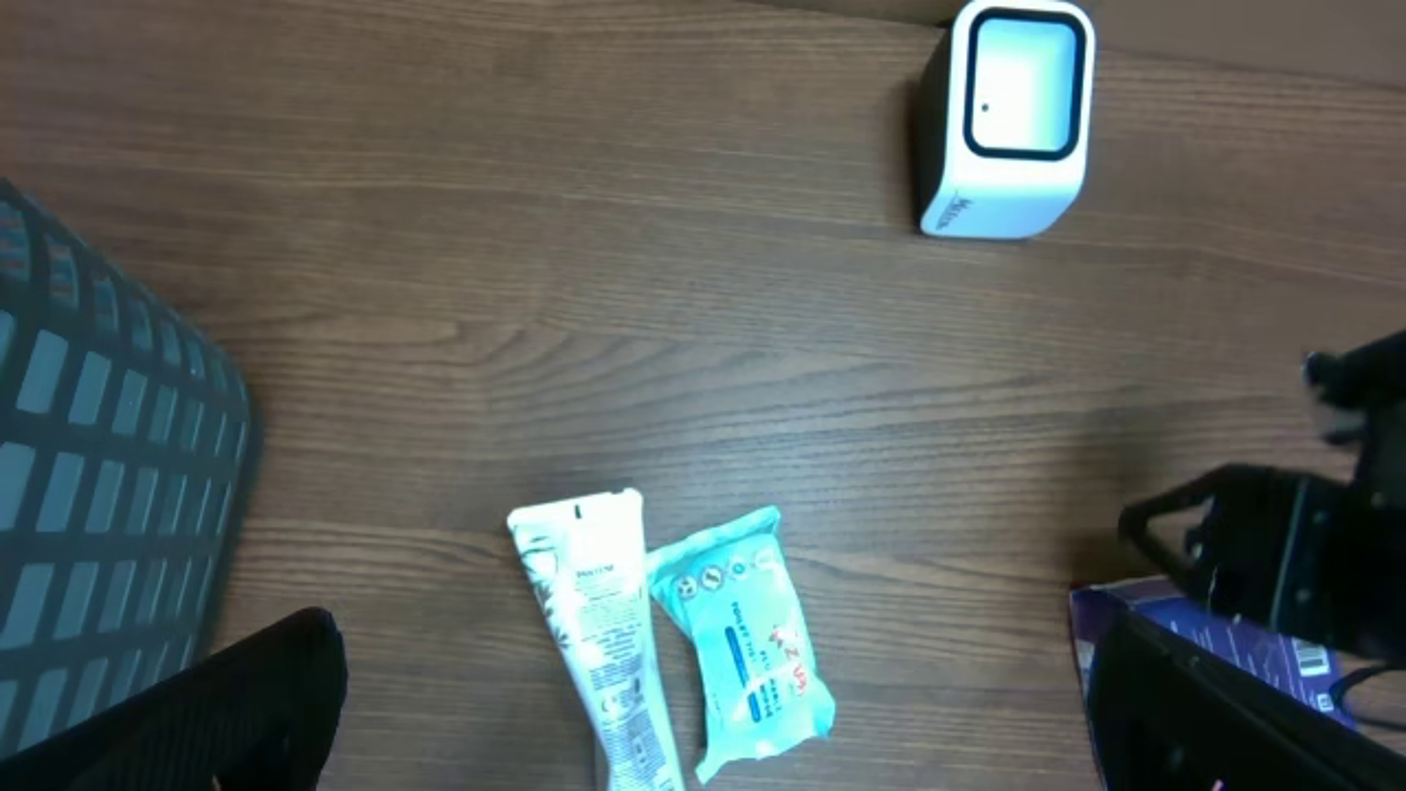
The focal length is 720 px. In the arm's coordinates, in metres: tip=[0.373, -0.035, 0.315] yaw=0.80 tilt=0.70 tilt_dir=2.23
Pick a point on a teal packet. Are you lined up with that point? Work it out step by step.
Teal packet: pixel (719, 581)
Going straight down, the gripper lands at: (635, 589)
Error right in the image ≈ 0.045 m
Error up in the image ≈ 0.005 m
Image right, in the arm's axes = (cos(yaw), sin(yaw)) = (cos(0.80), sin(0.80)) = (0.697, 0.717)
Image up, in the arm's axes = (-sin(yaw), cos(yaw)) = (-0.717, 0.697)
Move = error right · image right + error up · image up = 0.045 · (0.697, 0.717) + 0.005 · (-0.717, 0.697) = (0.028, 0.036) m
Target = tip + move = (0.373, -0.035) + (0.028, 0.036) = (0.401, 0.001) m
Length of the move = √(0.028² + 0.036²) = 0.046 m
Lined up (within 0.02 m)? 0.046 ≥ 0.02, so no
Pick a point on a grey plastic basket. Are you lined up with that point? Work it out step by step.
Grey plastic basket: pixel (128, 427)
Going straight down, the gripper lands at: (635, 589)
Error right in the image ≈ -0.196 m
Error up in the image ≈ 0.059 m
Image right, in the arm's axes = (cos(yaw), sin(yaw)) = (cos(0.80), sin(0.80)) = (0.697, 0.717)
Image up, in the arm's axes = (-sin(yaw), cos(yaw)) = (-0.717, 0.697)
Move = error right · image right + error up · image up = -0.196 · (0.697, 0.717) + 0.059 · (-0.717, 0.697) = (-0.179, -0.099) m
Target = tip + move = (0.373, -0.035) + (-0.179, -0.099) = (0.194, -0.134) m
Length of the move = √((-0.179)² + (-0.099)²) = 0.205 m
Lined up (within 0.02 m)? 0.205 ≥ 0.02, so no
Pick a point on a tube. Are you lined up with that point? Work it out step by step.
Tube: pixel (578, 537)
Going straight down, the gripper lands at: (635, 589)
Error right in the image ≈ -0.031 m
Error up in the image ≈ 0.027 m
Image right, in the arm's axes = (cos(yaw), sin(yaw)) = (cos(0.80), sin(0.80)) = (0.697, 0.717)
Image up, in the arm's axes = (-sin(yaw), cos(yaw)) = (-0.717, 0.697)
Move = error right · image right + error up · image up = -0.031 · (0.697, 0.717) + 0.027 · (-0.717, 0.697) = (-0.041, -0.003) m
Target = tip + move = (0.373, -0.035) + (-0.041, -0.003) = (0.332, -0.038) m
Length of the move = √((-0.041)² + (-0.003)²) = 0.041 m
Lined up (within 0.02 m)? 0.041 ≥ 0.02, so no
